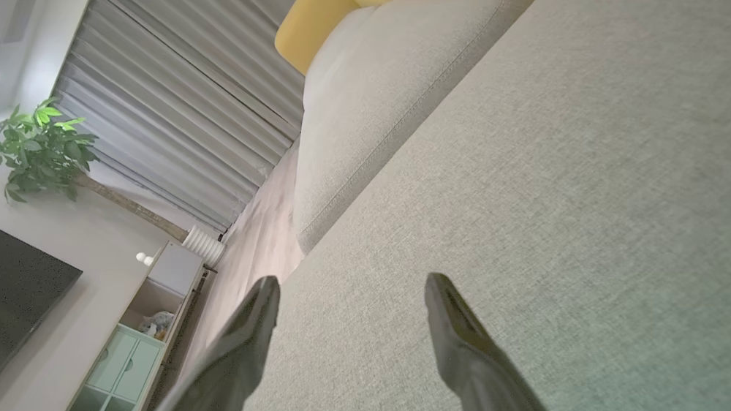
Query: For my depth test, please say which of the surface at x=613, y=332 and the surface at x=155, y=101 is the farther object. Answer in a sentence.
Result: The surface at x=155, y=101 is deeper.
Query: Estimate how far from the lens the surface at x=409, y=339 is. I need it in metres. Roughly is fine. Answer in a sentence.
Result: The surface at x=409, y=339 sits about 0.2 meters away.
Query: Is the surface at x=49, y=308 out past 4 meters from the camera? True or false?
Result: false
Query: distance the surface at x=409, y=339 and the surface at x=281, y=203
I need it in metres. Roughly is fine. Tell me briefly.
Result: About 2.5 meters apart.
